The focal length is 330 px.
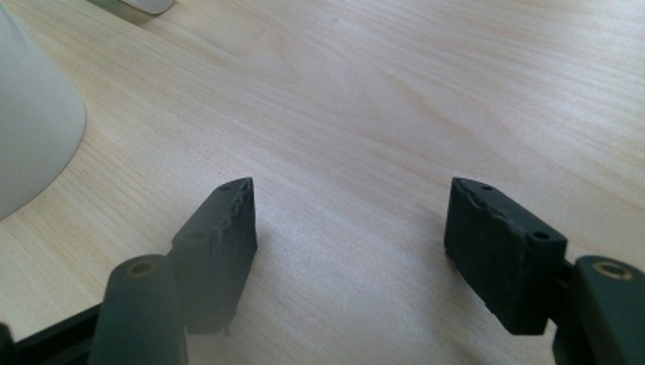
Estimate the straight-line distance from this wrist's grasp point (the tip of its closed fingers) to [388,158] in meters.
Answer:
0.025

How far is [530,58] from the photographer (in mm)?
150

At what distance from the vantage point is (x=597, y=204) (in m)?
0.113

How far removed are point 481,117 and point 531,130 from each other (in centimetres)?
1.9

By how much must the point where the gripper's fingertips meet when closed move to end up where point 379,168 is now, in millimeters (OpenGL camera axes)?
(12, 12, -9)

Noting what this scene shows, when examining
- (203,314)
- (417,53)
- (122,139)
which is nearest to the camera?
(203,314)

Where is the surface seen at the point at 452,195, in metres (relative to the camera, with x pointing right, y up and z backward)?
(0.035, -0.004, -0.088)

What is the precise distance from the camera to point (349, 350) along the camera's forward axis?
0.091 m

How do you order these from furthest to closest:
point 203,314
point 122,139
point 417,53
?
point 417,53 > point 122,139 > point 203,314

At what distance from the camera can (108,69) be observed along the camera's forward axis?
150mm

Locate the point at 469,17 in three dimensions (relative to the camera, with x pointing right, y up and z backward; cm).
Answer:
(7.5, 8.3, -16.6)

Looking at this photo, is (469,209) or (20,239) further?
(20,239)

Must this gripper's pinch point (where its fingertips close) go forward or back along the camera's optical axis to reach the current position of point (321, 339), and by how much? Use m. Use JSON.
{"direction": "back", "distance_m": 0.019}

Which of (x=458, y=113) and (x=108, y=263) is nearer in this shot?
(x=108, y=263)

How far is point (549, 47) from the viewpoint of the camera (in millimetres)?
154

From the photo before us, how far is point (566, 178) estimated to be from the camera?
118 mm

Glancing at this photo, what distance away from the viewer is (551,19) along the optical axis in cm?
16.5

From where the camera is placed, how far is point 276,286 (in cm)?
10.1

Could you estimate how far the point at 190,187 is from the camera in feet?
0.389

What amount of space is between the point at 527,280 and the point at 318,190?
0.227 ft

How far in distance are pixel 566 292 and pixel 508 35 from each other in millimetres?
141

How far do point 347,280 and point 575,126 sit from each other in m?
0.110

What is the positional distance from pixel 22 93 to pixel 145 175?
0.043 m

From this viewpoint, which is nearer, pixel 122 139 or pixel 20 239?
pixel 20 239

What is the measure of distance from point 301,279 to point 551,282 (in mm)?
64

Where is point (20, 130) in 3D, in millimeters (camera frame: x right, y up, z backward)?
(-96, 17, -104)

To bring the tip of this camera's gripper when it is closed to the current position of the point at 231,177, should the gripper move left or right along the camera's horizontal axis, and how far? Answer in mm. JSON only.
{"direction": "left", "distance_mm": 42}
